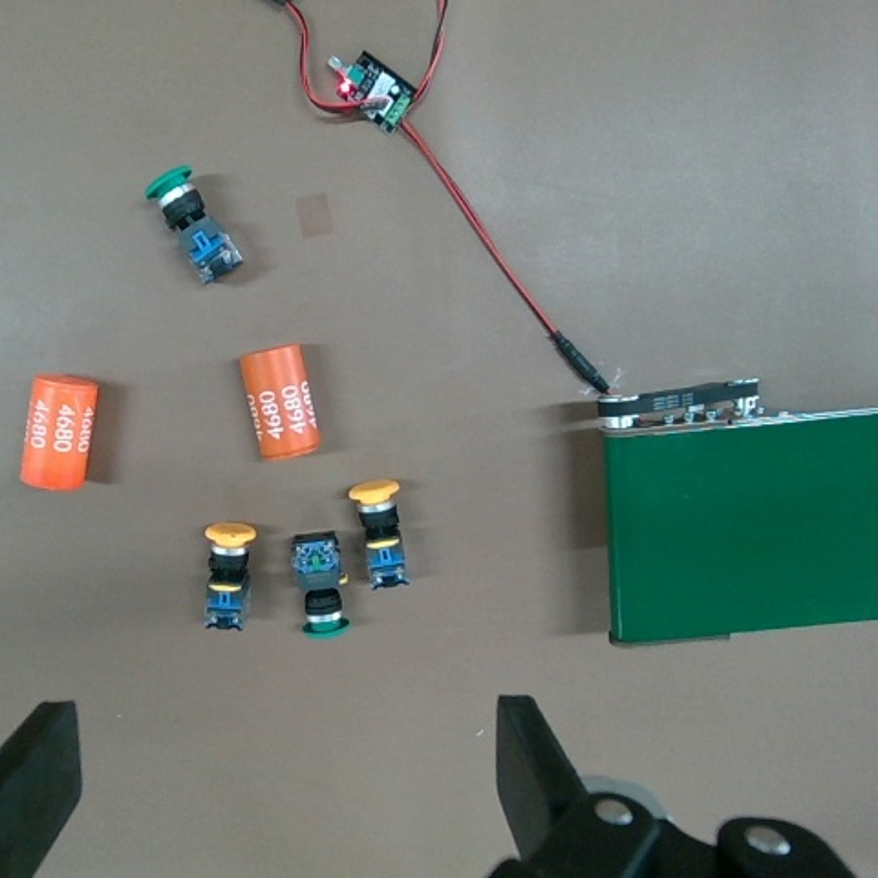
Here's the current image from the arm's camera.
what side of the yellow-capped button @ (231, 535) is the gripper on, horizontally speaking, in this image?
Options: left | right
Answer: right
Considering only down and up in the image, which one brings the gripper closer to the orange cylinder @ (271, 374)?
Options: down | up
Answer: up
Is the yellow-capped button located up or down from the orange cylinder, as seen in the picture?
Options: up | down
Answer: down
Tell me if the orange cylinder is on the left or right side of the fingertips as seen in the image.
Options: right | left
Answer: left
